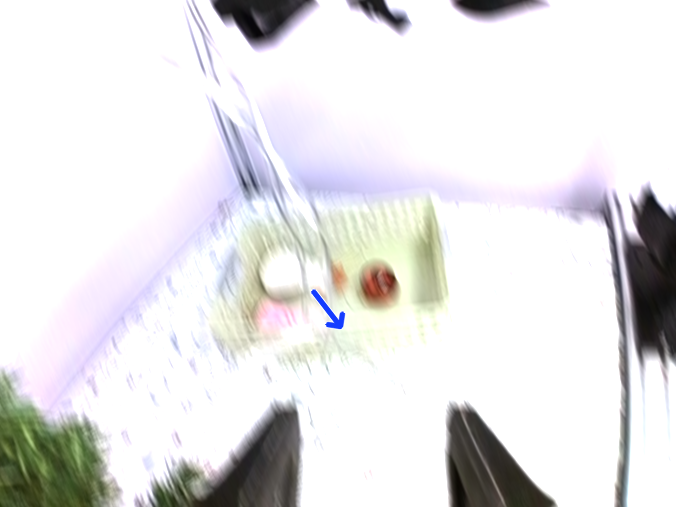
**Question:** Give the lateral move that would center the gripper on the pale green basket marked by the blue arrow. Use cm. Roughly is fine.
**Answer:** left by 3 centimetres

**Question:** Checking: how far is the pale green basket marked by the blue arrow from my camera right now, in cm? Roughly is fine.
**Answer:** 41 centimetres

